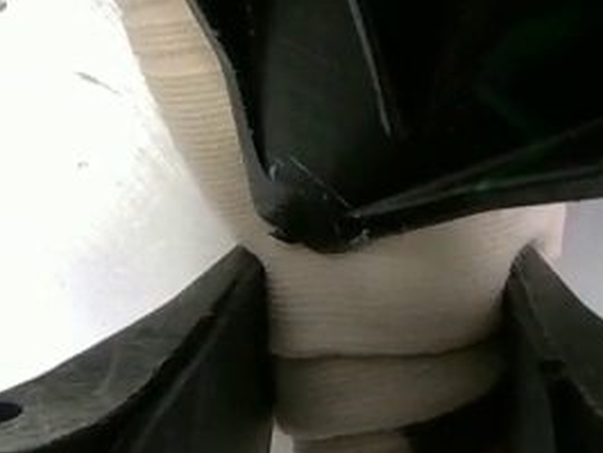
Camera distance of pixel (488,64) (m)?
Around 0.075 meters.
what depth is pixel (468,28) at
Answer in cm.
It's 7.5 centimeters away.
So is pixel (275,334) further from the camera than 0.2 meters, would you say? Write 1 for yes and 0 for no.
0
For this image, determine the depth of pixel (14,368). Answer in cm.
About 15.8 centimeters from the camera.
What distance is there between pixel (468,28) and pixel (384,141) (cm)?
~2.0 centimeters
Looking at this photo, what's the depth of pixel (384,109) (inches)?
3.4 inches.
